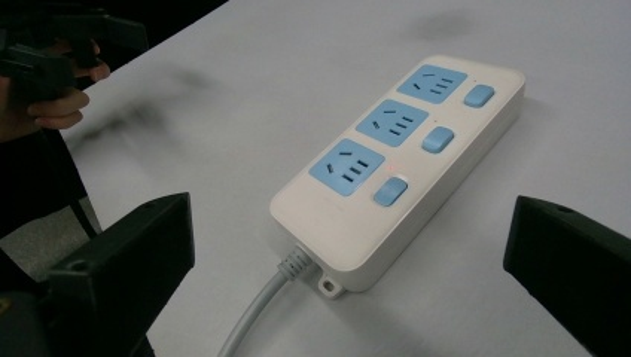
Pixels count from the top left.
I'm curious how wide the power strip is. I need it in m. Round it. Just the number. 0.07
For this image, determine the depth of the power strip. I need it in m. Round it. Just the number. 0.17
